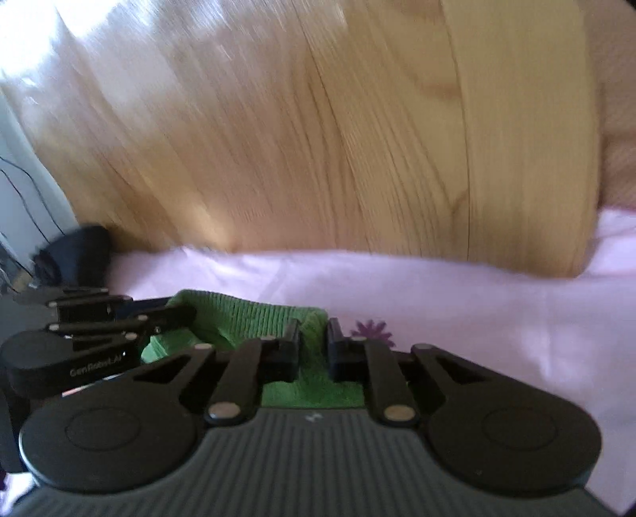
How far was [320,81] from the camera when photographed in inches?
7.96

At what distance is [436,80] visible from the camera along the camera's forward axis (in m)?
0.181

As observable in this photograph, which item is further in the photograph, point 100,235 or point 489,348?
point 100,235

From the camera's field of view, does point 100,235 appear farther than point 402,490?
Yes

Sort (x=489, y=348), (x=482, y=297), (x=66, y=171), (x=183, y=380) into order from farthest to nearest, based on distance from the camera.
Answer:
1. (x=66, y=171)
2. (x=482, y=297)
3. (x=489, y=348)
4. (x=183, y=380)

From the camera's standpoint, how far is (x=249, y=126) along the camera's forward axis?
24.3 cm

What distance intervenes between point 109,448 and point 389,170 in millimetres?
240

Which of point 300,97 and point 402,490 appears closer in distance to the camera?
point 402,490

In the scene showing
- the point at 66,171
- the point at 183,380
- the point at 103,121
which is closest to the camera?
the point at 183,380

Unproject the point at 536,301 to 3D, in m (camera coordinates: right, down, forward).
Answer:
(0.157, 0.032, 0.161)

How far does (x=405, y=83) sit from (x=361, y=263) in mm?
155

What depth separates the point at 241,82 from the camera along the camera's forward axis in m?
0.217

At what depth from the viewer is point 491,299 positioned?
0.180 metres

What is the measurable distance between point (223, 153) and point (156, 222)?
0.174 meters

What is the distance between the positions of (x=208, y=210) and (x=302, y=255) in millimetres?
122

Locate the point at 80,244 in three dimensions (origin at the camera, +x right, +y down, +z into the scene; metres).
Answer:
(-0.387, -0.018, 0.394)

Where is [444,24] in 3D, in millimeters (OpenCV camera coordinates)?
(96, -165, 148)

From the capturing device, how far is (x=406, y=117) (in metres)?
0.202

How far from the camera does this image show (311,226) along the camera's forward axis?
28.2 cm

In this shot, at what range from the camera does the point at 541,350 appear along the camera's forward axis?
13.7 cm

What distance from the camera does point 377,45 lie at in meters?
0.177

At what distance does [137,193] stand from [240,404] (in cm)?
38.2

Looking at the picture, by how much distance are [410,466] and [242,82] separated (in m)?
0.265
